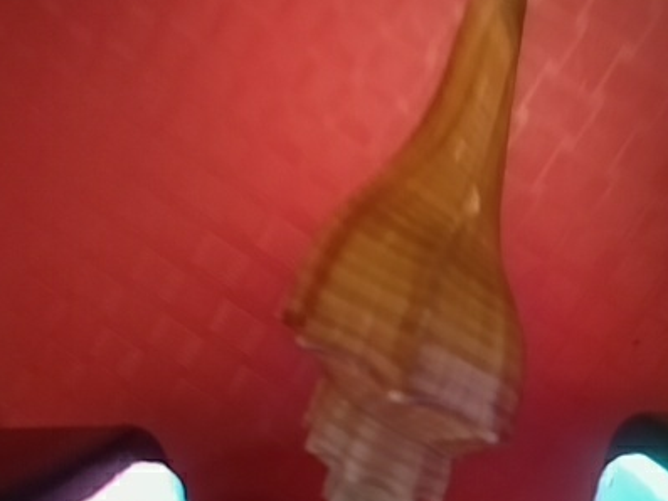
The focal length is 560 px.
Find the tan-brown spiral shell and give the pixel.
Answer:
[416, 308]

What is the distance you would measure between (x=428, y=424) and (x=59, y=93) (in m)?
0.094

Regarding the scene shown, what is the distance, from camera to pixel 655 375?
9.5cm

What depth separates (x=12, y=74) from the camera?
0.113m

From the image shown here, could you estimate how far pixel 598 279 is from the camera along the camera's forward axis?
0.315ft

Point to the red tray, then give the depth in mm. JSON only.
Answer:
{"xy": [115, 155], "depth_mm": 111}

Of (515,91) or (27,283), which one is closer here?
(515,91)

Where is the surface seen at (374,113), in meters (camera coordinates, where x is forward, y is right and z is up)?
(0.100, 0.007, 0.025)

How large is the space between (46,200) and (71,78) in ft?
0.082

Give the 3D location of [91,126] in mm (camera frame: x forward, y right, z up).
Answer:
(111, -48, 24)

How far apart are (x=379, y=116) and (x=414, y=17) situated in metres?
0.018

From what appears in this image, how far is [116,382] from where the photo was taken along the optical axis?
115mm

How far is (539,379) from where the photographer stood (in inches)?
3.88

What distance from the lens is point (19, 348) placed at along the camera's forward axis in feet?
0.386

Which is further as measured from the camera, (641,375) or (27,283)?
(27,283)

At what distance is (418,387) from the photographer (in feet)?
0.250

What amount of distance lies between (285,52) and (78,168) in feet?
0.155

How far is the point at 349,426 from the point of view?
82 mm
